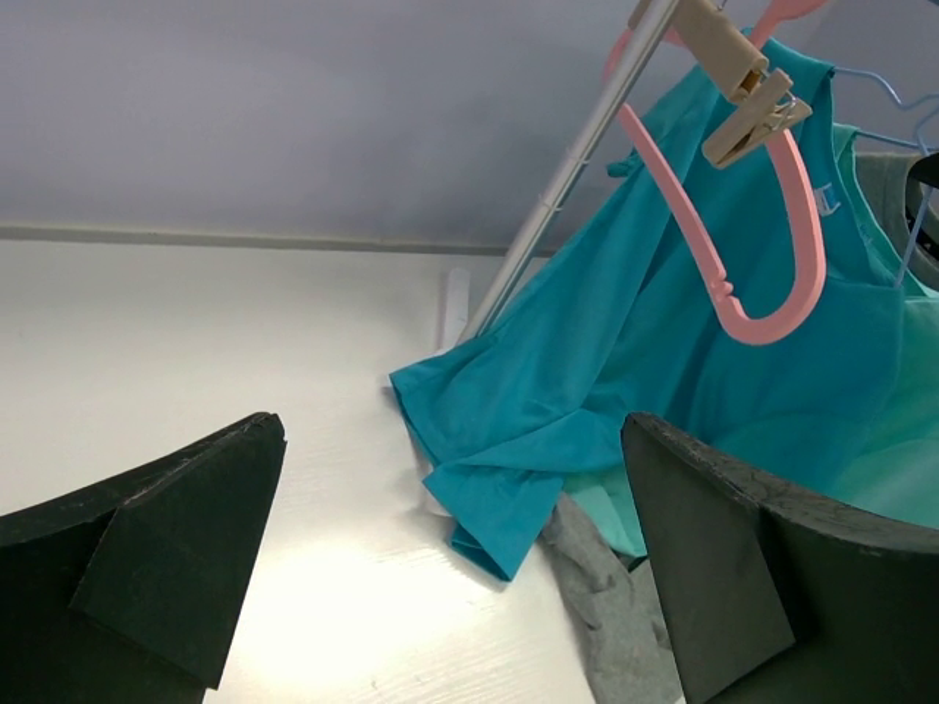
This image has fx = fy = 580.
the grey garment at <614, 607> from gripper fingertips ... 17.2 in.
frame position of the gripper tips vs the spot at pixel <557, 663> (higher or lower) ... Higher.
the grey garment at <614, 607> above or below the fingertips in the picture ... Below.
